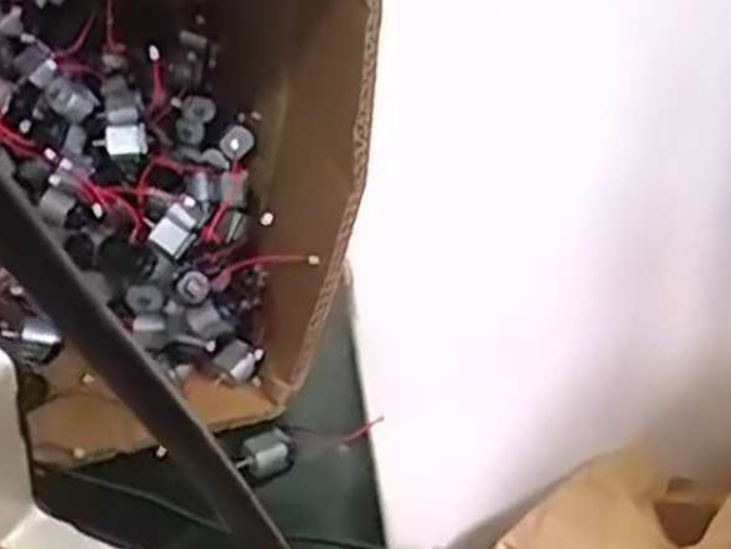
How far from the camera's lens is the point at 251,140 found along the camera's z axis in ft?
1.769

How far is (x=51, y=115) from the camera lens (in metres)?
0.502

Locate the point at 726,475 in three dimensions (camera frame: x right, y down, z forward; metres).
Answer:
(0.429, 0.239, 1.088)

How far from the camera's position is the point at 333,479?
45.2cm

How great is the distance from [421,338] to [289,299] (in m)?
0.532

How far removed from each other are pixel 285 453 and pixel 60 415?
117mm

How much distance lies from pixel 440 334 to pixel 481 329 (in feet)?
0.148

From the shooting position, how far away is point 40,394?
0.479 meters

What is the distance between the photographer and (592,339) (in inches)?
38.45

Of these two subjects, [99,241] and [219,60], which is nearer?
[99,241]

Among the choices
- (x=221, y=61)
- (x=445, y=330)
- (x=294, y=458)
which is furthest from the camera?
(x=445, y=330)

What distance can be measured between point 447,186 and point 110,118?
1.253ft

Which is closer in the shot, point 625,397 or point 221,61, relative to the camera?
point 221,61

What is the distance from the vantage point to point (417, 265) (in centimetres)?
93.9

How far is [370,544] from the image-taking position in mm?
410

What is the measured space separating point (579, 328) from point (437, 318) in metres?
0.149

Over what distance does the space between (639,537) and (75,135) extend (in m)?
0.654

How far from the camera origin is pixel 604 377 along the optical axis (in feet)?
3.316

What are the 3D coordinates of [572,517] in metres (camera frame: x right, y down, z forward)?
(0.203, 0.237, 0.903)

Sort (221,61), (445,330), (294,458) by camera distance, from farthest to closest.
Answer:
(445,330)
(221,61)
(294,458)

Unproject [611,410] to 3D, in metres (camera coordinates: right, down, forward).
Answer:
(0.279, 0.155, 1.048)

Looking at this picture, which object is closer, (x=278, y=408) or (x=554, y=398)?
(x=278, y=408)

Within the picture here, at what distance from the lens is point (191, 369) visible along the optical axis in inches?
19.25
